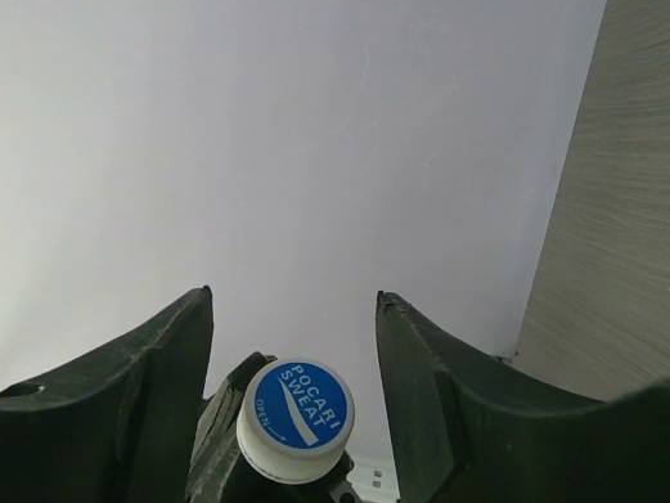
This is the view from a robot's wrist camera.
[INFO] finger-to-white cap gap: 3.5 cm
